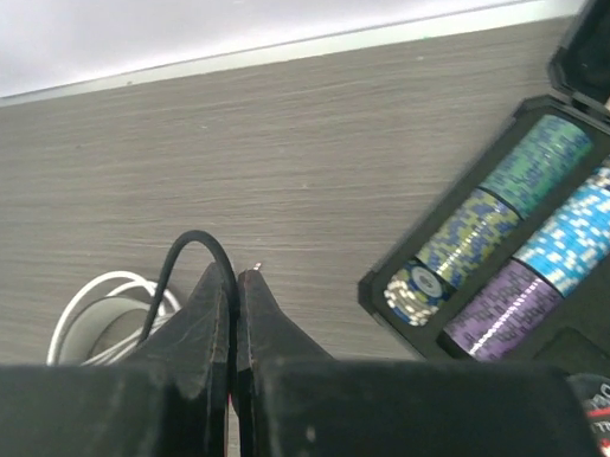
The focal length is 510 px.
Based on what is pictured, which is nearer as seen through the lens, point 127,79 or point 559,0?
point 559,0

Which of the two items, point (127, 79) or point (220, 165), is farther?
point (127, 79)

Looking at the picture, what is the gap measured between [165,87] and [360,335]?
0.389 meters

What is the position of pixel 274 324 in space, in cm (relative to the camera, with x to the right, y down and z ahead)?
(-0.6, 1.8, 9.8)

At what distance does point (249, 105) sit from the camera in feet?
1.852

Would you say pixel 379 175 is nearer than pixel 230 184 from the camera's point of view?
Yes

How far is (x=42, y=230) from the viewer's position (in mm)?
645

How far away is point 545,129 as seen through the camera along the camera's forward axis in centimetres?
37.8

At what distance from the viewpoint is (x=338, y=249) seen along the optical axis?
483mm

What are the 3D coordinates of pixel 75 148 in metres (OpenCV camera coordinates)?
(-0.311, -0.108, 0.660)

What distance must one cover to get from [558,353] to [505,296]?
0.166ft

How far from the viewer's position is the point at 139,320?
548 mm

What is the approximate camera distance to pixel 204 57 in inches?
24.02

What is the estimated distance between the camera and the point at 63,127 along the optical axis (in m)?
0.683

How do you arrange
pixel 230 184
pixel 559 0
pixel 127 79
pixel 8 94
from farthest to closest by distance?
1. pixel 8 94
2. pixel 127 79
3. pixel 230 184
4. pixel 559 0

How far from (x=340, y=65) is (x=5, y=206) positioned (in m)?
0.510

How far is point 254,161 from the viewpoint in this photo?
21.43 inches

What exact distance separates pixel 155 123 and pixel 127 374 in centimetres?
62.1

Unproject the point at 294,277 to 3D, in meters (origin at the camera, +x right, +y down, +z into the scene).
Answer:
(-0.012, 0.047, 0.493)

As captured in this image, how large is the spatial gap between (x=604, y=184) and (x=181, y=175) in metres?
0.404

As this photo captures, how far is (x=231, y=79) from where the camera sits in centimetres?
58.4

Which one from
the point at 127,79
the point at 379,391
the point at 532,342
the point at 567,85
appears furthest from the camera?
the point at 127,79

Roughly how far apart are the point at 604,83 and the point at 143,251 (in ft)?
1.494
